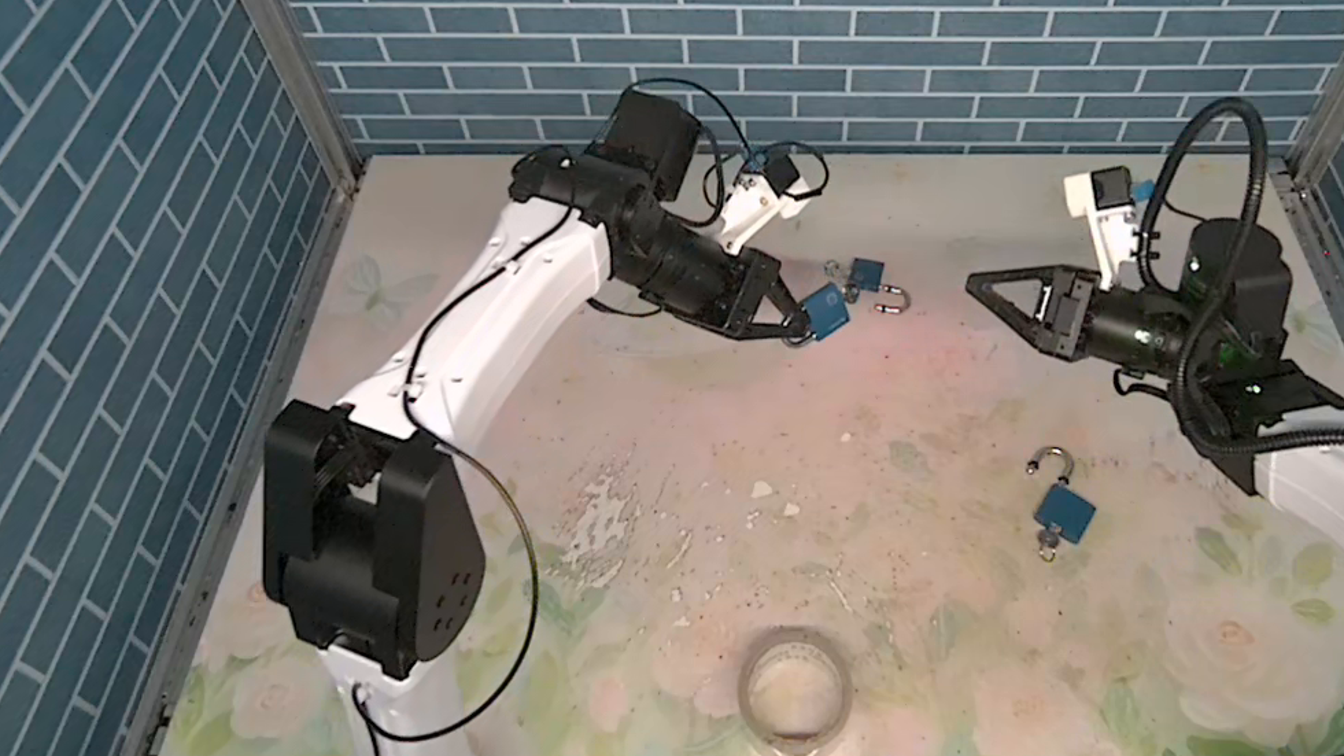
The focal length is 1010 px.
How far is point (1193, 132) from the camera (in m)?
0.694
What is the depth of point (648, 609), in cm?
89.2
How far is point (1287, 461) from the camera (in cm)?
60.3
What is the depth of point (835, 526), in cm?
94.0
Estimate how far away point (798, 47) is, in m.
1.145
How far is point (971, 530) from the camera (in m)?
0.940
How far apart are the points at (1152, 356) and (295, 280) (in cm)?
95.3
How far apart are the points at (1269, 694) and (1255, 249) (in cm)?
42.6
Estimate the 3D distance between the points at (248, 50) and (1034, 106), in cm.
87.6
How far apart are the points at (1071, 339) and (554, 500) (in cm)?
51.4
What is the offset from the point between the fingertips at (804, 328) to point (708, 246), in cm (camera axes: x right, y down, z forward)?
-7.2, -6.6, -7.2
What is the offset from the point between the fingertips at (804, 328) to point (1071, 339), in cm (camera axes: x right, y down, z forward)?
19.1, 0.1, -9.2
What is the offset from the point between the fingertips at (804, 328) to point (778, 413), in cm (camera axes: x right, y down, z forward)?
-2.3, 10.0, 19.9
